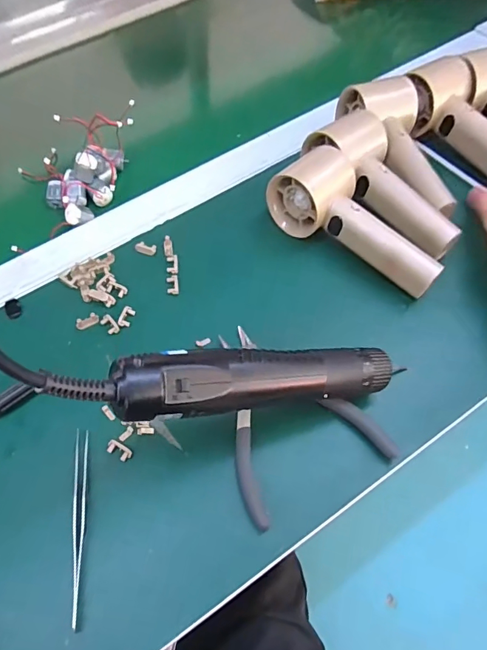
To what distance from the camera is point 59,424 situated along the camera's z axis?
1.020 feet

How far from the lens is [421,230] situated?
40.2 centimetres

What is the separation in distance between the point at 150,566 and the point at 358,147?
386 millimetres

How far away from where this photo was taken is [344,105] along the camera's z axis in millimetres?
478

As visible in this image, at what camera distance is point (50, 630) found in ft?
0.783

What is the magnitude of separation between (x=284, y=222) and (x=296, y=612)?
0.392 meters

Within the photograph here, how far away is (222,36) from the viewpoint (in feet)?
3.682

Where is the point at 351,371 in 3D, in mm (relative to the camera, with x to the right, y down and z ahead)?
(72, 34, 303)

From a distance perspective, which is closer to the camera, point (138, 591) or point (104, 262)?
point (138, 591)

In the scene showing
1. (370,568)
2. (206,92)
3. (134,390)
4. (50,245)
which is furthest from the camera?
(206,92)

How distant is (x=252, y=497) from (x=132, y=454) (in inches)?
3.65

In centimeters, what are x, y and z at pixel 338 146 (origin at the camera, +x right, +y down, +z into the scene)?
(8.0, -15.0, 42.1)

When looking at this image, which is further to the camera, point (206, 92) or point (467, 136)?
point (206, 92)

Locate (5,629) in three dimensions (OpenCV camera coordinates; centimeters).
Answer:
(-15.0, 19.1, 23.8)

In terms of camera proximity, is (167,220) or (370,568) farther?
(370,568)

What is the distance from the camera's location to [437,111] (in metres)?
0.471

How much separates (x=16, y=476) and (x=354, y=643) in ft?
2.788

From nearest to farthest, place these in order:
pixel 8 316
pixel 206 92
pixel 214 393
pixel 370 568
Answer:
pixel 214 393 < pixel 8 316 < pixel 370 568 < pixel 206 92

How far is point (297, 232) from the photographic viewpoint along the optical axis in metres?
0.416

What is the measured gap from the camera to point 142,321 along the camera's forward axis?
0.372m

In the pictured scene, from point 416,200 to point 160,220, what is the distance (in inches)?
8.92

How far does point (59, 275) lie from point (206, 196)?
0.532 feet

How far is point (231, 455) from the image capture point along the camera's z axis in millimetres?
311
